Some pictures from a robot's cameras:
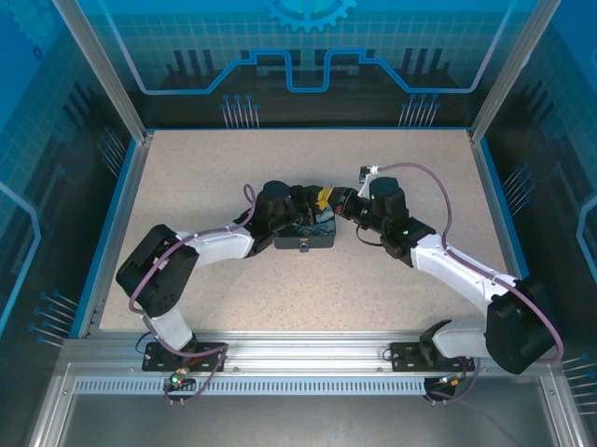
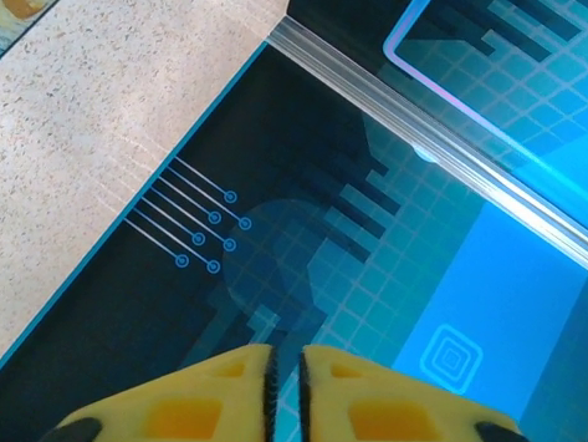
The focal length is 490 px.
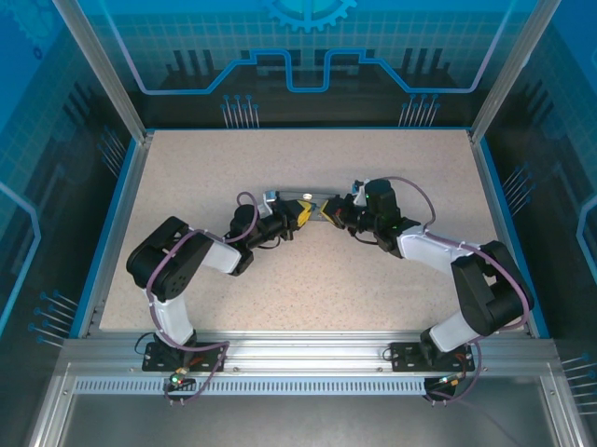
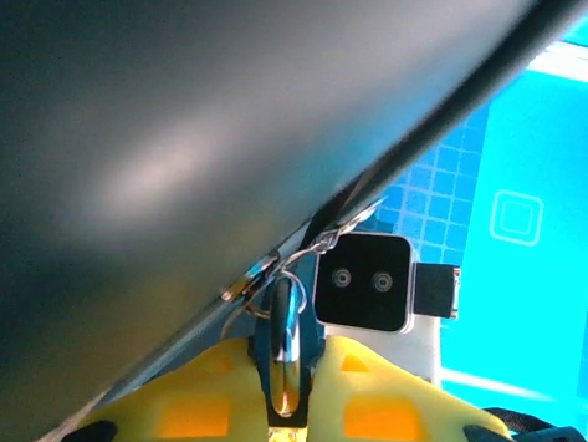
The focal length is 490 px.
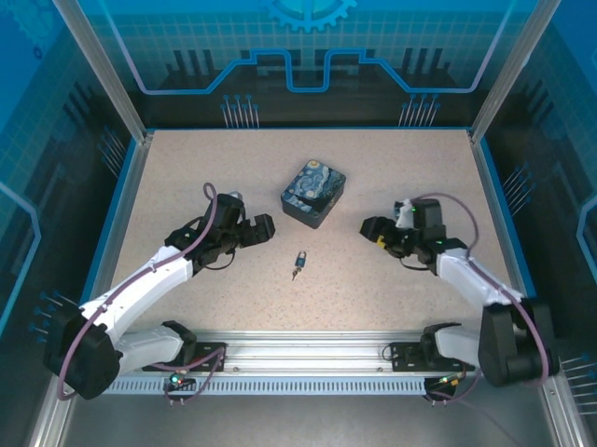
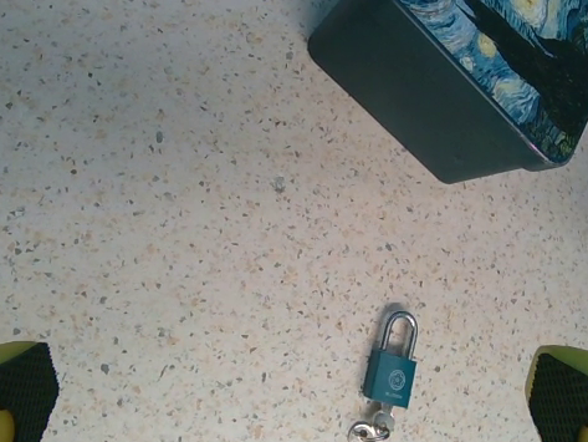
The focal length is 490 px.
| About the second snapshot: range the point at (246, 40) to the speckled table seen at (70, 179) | 11.9 in. |
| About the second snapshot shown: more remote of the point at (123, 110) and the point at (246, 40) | The point at (246, 40). |
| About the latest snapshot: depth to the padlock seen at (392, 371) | 10.0 in. |
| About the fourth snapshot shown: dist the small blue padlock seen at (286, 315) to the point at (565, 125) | 31.7 in. |
